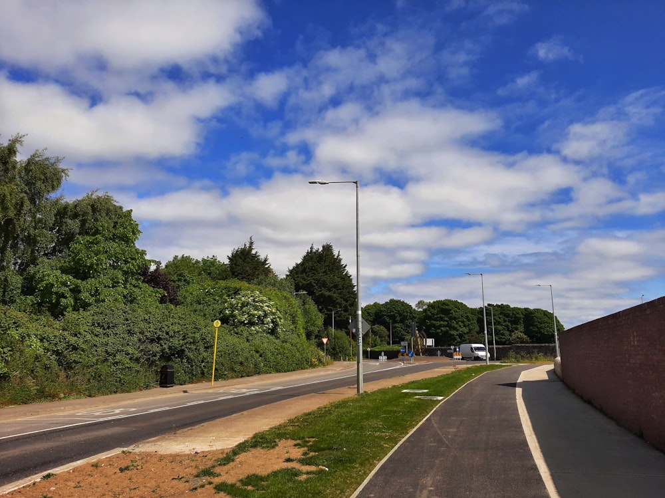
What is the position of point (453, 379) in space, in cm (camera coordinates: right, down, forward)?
(658, 711, 2736)

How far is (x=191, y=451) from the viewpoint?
9273mm

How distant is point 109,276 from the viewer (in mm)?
27953

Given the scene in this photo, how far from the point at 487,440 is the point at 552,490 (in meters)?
3.43

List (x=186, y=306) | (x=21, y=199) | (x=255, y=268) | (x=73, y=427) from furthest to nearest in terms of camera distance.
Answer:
1. (x=255, y=268)
2. (x=186, y=306)
3. (x=21, y=199)
4. (x=73, y=427)

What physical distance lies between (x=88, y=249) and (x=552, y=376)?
27246 mm

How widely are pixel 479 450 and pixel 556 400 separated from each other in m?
9.63

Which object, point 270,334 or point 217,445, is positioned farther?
point 270,334

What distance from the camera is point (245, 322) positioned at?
3788 cm

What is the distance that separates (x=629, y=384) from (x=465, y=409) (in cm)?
485

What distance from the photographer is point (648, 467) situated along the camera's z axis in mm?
7508

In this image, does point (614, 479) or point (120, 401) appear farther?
point (120, 401)

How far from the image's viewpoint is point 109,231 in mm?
29500

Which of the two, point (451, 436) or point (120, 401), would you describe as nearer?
point (451, 436)

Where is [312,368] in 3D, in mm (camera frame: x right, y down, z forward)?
(-1718, 10423, 43938)

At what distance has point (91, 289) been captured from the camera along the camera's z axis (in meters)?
27.0

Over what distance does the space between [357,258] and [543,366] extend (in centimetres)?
3184

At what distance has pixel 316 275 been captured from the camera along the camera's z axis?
78.0 meters

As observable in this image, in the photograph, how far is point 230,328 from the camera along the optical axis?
36719 mm

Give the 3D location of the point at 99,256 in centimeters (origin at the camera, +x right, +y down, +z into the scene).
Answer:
(-1295, 41, 2788)

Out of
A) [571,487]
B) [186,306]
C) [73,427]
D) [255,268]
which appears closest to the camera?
[571,487]

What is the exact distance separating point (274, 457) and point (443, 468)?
2.76 m

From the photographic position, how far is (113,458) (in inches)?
350
